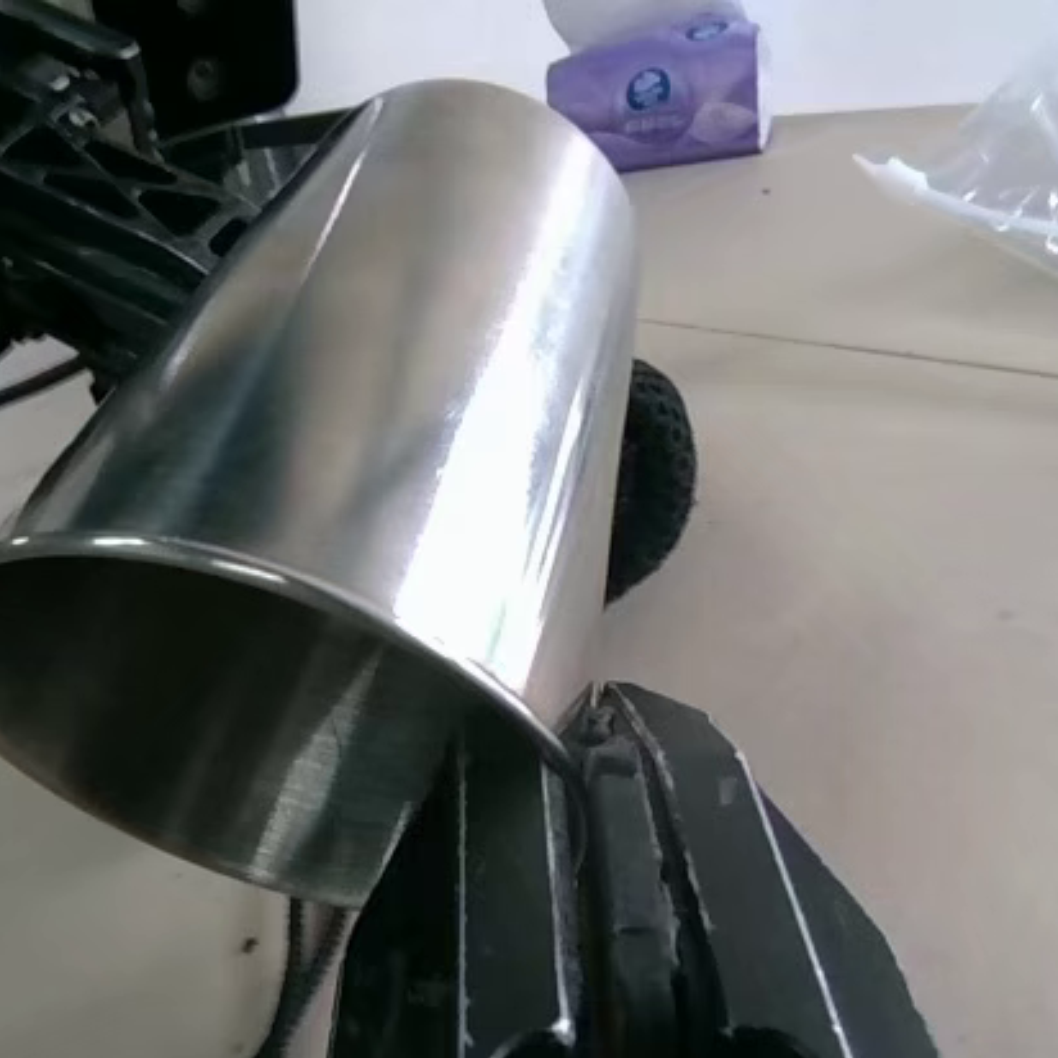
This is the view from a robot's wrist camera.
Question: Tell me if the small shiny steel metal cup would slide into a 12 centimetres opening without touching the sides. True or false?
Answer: True

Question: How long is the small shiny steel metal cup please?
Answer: It's 9.1 centimetres long.

